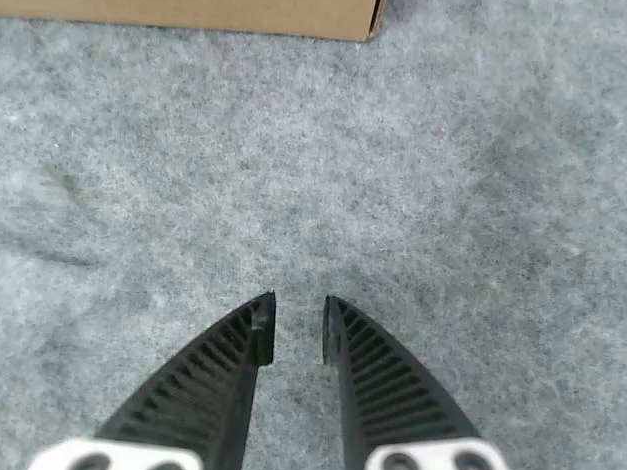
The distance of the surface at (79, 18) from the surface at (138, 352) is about 12.1 cm.
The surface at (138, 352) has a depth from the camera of 14.5 cm.
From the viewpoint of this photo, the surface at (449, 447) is 7.7 cm away.
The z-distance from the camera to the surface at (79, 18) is 16.6 cm.
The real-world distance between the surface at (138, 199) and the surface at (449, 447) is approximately 12.3 cm.
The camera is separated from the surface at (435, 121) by 16.0 cm.
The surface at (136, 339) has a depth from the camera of 14.6 cm.
